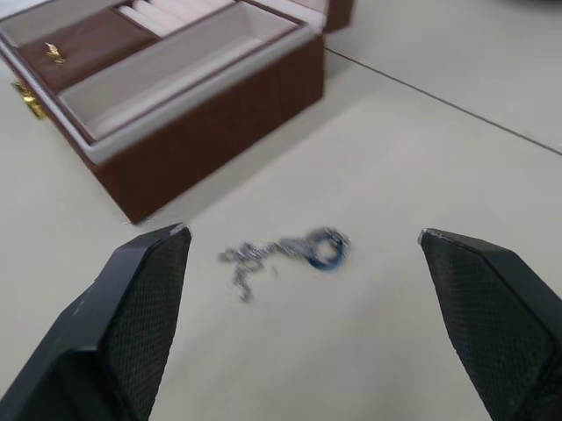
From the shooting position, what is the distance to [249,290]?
0.577 feet

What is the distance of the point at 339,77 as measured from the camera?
27.7 cm

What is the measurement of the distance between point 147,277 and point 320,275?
0.12 m

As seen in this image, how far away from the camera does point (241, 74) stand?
7.86 inches

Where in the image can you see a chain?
(290, 246)

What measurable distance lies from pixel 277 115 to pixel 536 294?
0.20 m

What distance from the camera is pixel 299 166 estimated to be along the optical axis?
22.4 cm

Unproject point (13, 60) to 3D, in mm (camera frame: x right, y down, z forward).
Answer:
(-181, -105, 232)

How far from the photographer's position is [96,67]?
21.2cm

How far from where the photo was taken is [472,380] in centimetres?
7.8

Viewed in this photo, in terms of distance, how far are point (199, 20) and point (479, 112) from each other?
0.685 ft

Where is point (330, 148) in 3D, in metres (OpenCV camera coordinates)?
(0.035, -0.043, 0.230)

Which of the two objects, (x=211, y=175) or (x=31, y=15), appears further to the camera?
(x=31, y=15)

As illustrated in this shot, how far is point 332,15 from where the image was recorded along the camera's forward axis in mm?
222

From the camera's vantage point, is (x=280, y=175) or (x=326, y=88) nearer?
(x=280, y=175)

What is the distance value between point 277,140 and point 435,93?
4.90 inches

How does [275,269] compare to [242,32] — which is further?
[242,32]

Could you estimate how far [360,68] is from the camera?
281 millimetres
